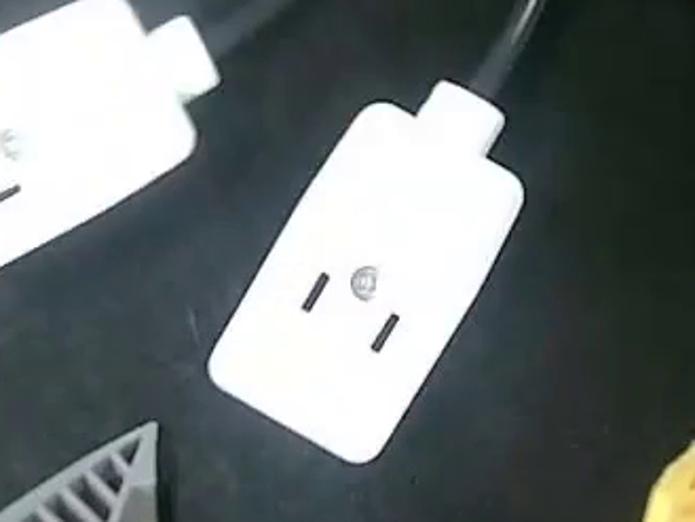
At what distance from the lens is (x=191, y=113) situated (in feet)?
0.510

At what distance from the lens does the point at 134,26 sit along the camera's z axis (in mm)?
139

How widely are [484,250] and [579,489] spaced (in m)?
0.052

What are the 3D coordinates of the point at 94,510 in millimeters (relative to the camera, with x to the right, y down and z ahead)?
(-29, 28, 106)

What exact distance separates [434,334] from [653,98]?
2.06 inches

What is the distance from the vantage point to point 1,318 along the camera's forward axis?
0.526ft

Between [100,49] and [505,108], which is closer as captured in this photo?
[100,49]

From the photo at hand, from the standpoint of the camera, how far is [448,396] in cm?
16.6

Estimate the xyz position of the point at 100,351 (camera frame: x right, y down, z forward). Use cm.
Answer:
(-4.3, 1.6, 16.2)

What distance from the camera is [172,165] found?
0.465 ft

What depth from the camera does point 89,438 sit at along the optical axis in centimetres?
16.5

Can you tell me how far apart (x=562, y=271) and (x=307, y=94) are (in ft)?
0.166

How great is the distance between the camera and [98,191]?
5.48 inches

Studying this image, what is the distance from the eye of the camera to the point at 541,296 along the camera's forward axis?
0.164 metres

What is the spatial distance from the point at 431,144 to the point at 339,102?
22 mm

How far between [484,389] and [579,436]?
0.018 m

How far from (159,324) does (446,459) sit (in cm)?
5.5

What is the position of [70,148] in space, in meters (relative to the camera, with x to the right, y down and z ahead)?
(-0.040, -0.016, 0.137)

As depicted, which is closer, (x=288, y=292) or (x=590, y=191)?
(x=288, y=292)

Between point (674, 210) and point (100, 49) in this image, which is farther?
point (674, 210)

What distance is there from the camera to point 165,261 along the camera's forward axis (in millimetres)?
160
